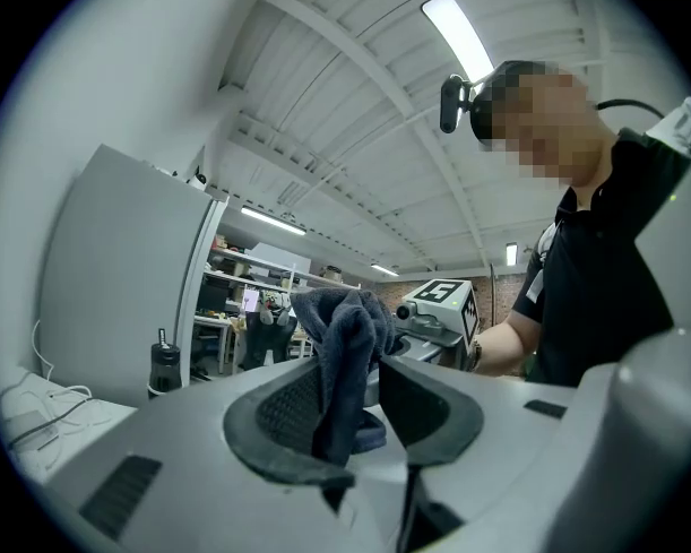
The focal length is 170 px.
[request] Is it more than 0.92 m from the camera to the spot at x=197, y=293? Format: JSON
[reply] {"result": false}
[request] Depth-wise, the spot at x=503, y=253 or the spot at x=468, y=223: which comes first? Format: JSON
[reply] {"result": "spot at x=468, y=223"}
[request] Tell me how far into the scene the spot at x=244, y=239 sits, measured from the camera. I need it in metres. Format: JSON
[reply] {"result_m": 3.55}
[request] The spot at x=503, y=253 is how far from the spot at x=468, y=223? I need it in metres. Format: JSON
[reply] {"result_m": 2.05}
